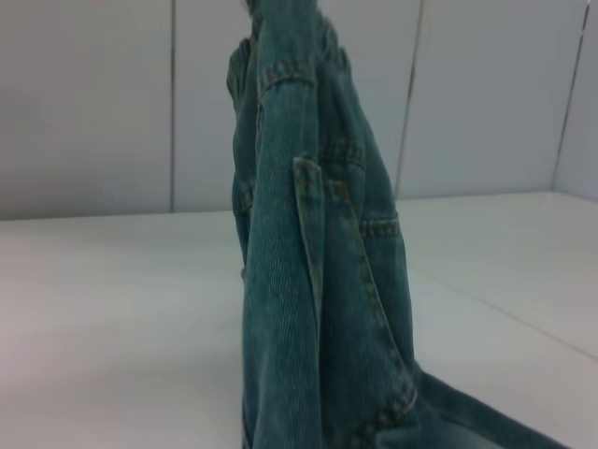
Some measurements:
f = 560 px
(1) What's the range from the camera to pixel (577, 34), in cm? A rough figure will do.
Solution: ~102 cm
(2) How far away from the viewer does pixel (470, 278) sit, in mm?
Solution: ~630 mm
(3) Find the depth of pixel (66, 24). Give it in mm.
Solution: ~688 mm
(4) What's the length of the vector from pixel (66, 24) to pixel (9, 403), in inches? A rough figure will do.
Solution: ~20 in
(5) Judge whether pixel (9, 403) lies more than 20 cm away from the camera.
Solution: Yes
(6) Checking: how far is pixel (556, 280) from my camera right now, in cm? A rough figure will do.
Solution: ~64 cm
